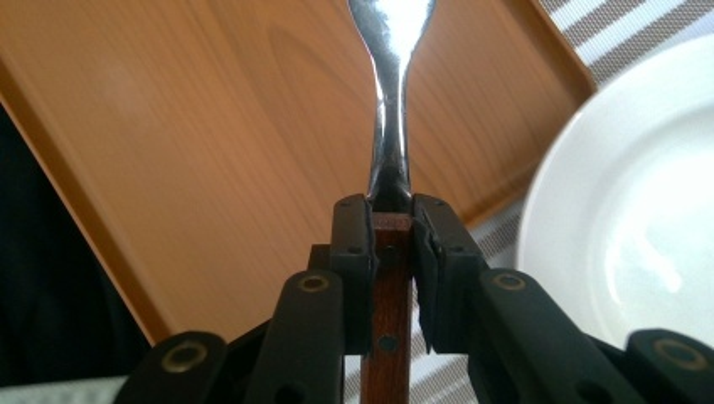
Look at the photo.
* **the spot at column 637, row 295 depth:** 0.186 meters.
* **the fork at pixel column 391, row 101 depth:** 0.089 meters.
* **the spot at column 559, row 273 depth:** 0.167 meters.
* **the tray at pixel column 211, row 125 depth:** 0.208 meters.
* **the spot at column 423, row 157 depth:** 0.200 meters.
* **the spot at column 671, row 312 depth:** 0.185 meters.
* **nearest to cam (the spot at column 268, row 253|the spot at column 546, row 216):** The spot at column 546, row 216.
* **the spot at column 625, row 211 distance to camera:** 0.184 meters.
